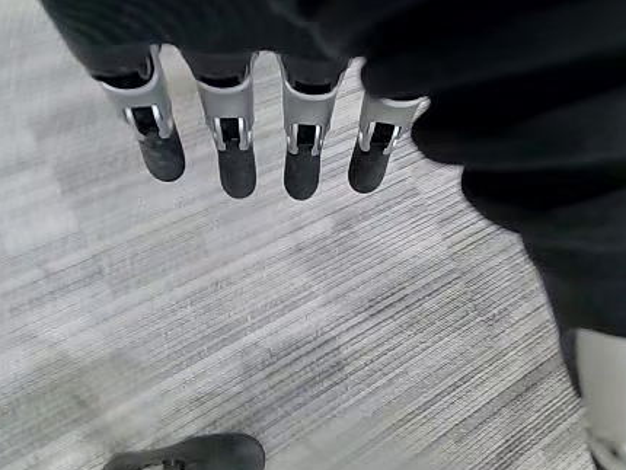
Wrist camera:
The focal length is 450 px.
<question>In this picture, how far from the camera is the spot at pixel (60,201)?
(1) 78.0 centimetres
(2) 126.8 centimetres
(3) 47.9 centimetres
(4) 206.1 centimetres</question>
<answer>3</answer>
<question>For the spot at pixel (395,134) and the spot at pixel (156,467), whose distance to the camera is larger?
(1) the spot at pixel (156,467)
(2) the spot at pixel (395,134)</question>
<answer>1</answer>
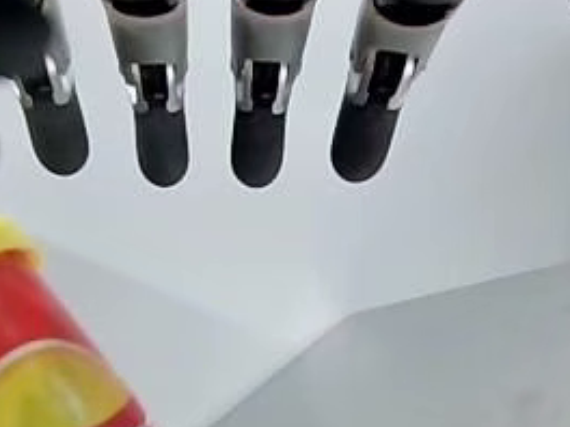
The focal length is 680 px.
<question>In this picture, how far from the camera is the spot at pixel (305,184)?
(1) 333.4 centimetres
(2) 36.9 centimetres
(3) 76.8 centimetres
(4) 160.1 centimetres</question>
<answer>3</answer>
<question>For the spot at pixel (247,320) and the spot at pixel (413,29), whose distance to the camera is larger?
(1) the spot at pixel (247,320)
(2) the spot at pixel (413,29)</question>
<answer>1</answer>
